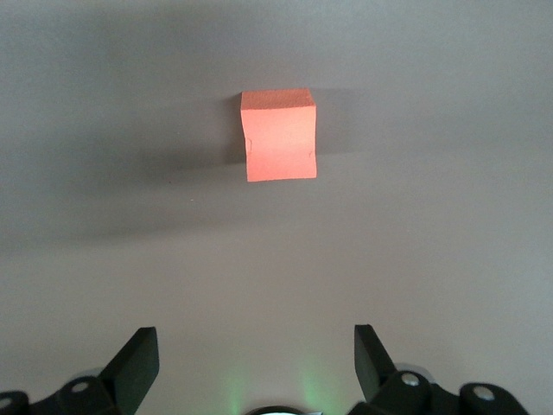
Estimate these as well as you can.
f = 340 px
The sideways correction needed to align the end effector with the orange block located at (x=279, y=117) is 1.3 centimetres to the right.
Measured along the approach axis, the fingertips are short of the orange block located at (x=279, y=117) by 11.5 centimetres.
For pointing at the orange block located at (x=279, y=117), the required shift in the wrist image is up.
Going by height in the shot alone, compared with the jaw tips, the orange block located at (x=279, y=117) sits higher.
